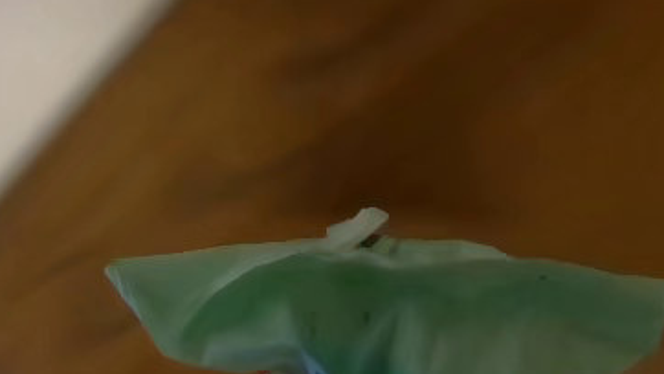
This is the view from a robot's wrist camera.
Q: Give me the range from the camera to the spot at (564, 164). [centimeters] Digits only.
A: 24.9
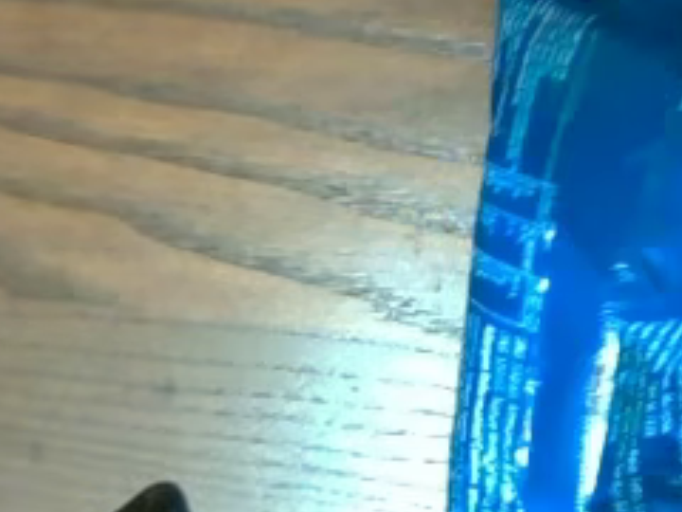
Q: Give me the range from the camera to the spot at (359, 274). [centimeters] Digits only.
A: 18.0
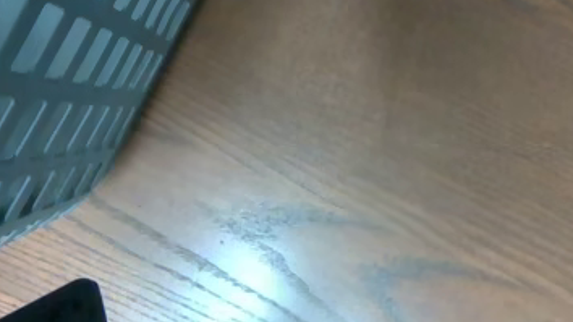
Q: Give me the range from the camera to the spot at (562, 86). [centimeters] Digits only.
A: 35.2
